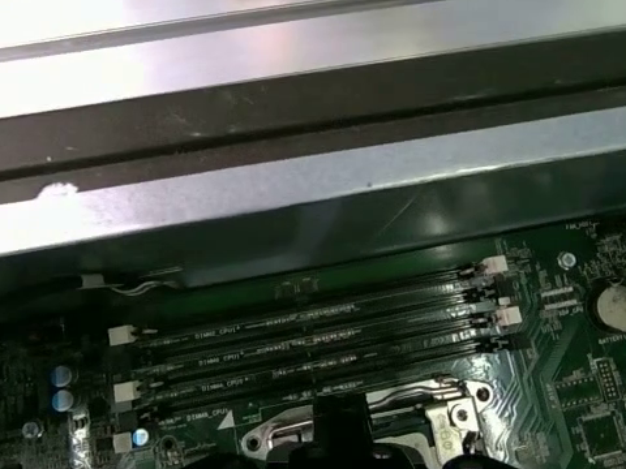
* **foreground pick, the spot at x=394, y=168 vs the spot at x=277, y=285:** The spot at x=394, y=168
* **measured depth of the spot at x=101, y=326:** 21.0 centimetres
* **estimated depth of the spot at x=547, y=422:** 21.6 centimetres
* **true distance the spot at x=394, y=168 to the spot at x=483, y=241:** 16.8 centimetres
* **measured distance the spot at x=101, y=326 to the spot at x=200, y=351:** 4.2 centimetres
